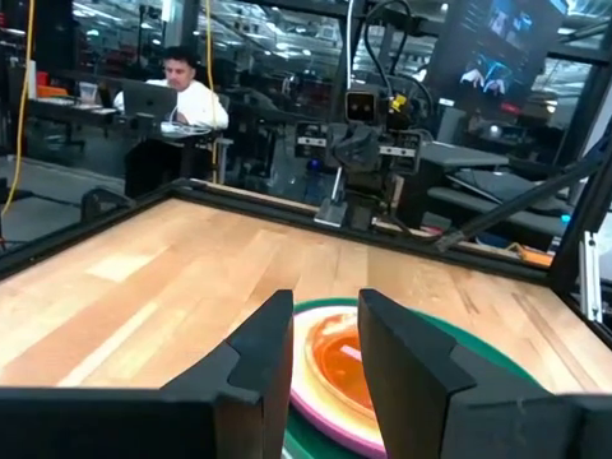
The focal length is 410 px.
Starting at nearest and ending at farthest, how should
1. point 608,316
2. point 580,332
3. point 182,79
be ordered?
point 580,332 → point 608,316 → point 182,79

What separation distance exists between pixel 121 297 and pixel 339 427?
280 mm

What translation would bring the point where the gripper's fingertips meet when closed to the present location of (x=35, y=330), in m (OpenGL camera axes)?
(-0.247, -0.070, -0.243)

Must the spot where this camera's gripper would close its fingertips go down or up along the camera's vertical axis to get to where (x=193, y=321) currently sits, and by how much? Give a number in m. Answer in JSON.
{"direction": "down", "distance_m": 0.076}

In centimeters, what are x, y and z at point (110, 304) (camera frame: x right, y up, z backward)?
(-20.5, -7.8, -42.0)

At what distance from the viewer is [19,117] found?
197.9 cm

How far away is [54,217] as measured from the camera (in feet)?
8.506

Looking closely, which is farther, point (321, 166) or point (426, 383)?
point (321, 166)

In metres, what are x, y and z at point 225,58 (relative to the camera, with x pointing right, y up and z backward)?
(-0.657, 1.383, -3.304)

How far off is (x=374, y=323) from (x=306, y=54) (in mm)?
3526

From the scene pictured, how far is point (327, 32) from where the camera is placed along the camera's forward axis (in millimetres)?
3288

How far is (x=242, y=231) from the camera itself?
0.704m

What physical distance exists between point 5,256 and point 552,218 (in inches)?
42.10

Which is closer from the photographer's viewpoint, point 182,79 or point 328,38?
point 182,79

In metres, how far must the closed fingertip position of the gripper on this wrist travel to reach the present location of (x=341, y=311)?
0.324

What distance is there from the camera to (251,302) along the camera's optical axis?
48.6 centimetres

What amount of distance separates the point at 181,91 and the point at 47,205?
1.233 metres

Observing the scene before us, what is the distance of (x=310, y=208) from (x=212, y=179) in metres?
1.842

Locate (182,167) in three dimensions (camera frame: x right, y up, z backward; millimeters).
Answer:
(-722, 361, -2382)

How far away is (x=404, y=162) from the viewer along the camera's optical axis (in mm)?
594

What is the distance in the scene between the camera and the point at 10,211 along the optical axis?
100.02 inches

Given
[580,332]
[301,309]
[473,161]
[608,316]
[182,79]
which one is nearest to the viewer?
[301,309]

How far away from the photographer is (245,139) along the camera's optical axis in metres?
3.175

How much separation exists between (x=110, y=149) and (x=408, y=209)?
3.132 m

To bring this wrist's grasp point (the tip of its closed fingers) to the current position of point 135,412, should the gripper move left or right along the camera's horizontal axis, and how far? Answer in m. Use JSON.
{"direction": "left", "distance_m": 0.019}

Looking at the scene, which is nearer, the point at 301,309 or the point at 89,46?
the point at 301,309

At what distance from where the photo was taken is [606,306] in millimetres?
741
